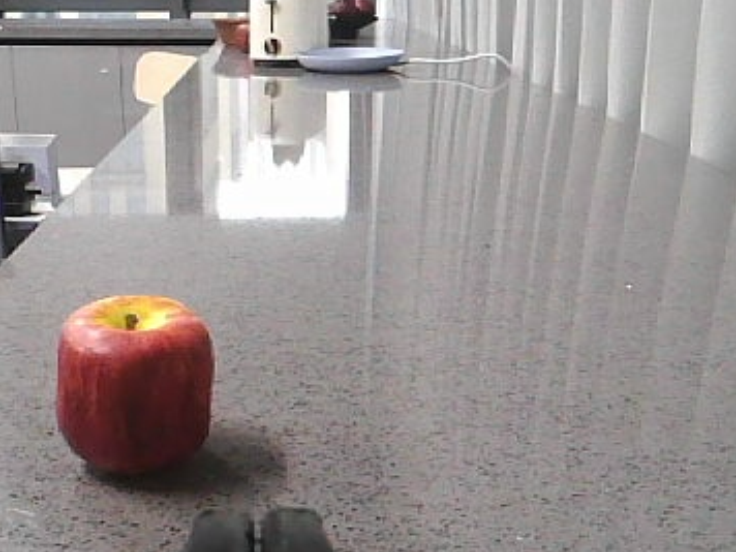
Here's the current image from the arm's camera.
1. Which is further off, point x=278, y=406 or point x=69, y=298?
point x=69, y=298
2. Which is further off, point x=602, y=83 or the grey speckled countertop near x=592, y=385?
point x=602, y=83
3. Which is further off, point x=348, y=524 or point x=468, y=356?
point x=468, y=356
